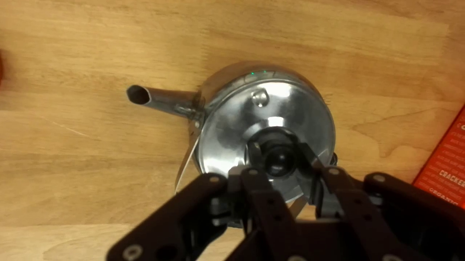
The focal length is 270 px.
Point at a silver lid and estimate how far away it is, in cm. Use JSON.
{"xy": [271, 100], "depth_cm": 16.8}
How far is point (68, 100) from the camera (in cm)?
22.4
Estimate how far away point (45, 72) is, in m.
0.21
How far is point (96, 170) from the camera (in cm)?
25.0
